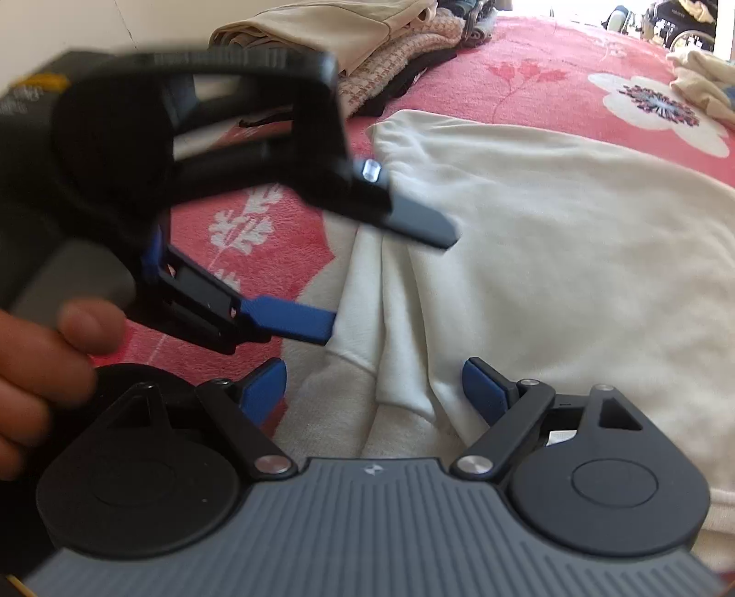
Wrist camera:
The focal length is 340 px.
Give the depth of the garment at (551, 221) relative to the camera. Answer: About 7.7 inches.
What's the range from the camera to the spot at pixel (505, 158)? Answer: About 9.5 inches.
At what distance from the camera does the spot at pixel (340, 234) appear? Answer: About 9.5 inches.
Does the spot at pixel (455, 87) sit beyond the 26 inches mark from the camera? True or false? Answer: False.
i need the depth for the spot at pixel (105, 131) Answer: About 2.7 inches.
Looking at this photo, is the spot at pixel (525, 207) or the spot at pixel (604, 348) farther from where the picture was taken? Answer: The spot at pixel (525, 207).
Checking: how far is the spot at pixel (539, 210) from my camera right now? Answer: About 8.0 inches.
